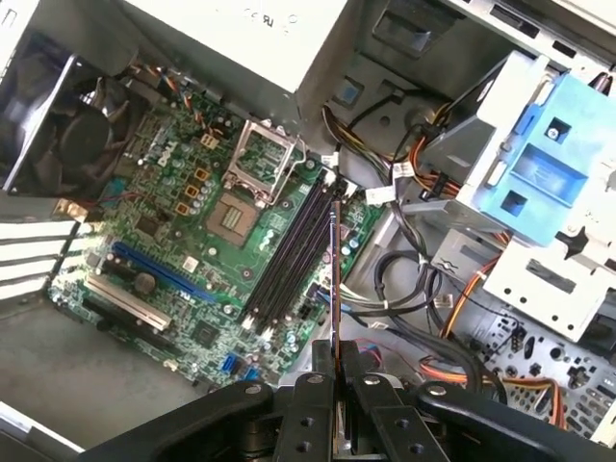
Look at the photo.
<question>Depth estimate for point [363, 183], please. (Unit: cm)</question>
<answer>I'd say 35.9 centimeters.</answer>
<question>Guess how far the pale blue plastic drive bracket located at [553, 155] is from the lens. (Unit: cm)</question>
<answer>19.4 centimeters from the camera.</answer>
<question>What depth would a depth sensor at the camera report for point [49, 351] (cm)?</question>
<answer>About 31.0 centimeters.</answer>
<question>Along the viewing direction, how far away is point [492, 287] (cm)?</question>
<answer>20.8 centimeters.</answer>
<question>Determine whether the green motherboard located at [174, 221] is located at a distance greater than 20 centimeters from the camera. Reply YES or NO.</question>
<answer>YES</answer>
<question>Which is the more distant of point [16, 435] and point [346, 69]?</question>
<answer>Point [346, 69] is the farther one.</answer>
<question>Could you figure out which of point [317, 436] and point [320, 286] is farther away?</question>
<answer>Point [320, 286].</answer>
